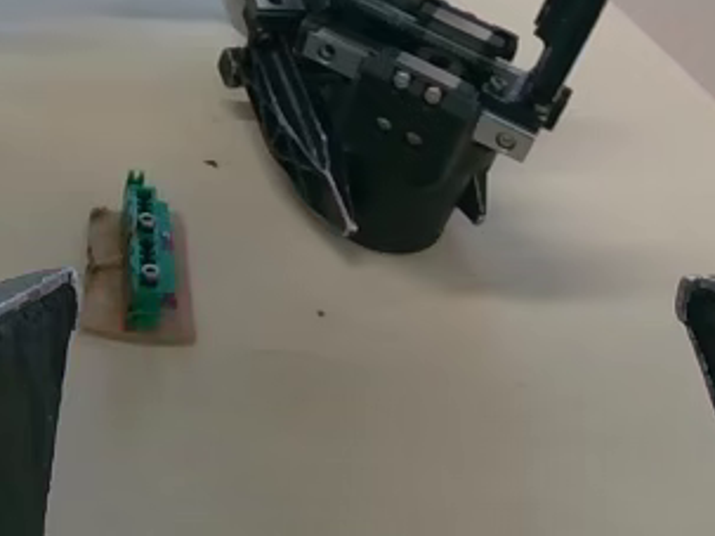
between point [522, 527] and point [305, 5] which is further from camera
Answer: point [305, 5]
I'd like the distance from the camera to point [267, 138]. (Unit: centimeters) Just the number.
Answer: 30.4
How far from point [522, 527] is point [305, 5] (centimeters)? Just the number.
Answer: 16.4
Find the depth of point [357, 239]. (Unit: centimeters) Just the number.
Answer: 29.3
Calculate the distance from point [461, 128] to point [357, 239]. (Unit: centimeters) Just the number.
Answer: 5.5
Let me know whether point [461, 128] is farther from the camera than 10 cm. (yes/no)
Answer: yes
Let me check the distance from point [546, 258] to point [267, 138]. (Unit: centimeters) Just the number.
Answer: 10.2
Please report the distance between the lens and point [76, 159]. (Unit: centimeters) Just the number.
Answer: 28.3
